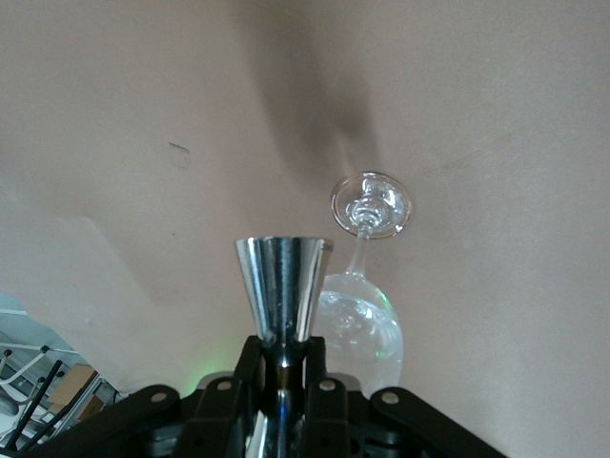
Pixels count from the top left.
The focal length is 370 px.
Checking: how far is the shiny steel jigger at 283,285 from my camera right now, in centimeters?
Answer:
About 13.9 cm.
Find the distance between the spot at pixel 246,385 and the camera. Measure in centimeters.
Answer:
About 12.3 cm.
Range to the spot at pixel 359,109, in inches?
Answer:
About 10.5 in.
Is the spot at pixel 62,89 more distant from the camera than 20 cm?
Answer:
Yes.
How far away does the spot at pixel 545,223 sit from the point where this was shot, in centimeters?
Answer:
About 28.6 cm.
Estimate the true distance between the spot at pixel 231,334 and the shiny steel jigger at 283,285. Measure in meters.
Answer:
About 0.425 m.
